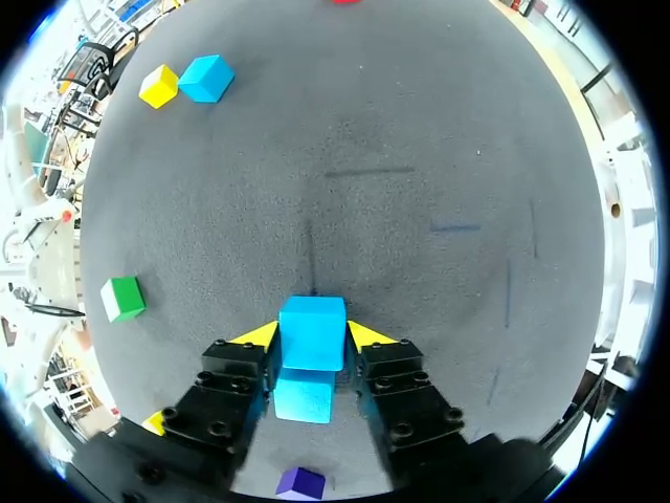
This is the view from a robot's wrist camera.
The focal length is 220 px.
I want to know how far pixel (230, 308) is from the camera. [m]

That's 0.128 meters.

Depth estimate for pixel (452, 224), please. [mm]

Pixel (452, 224) sits about 112 millimeters away.

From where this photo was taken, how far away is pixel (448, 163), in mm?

113 millimeters or so.

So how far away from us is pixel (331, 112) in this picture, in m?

I'd say 0.123 meters.

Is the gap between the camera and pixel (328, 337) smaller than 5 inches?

Yep.

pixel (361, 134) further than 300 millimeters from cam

Nope.

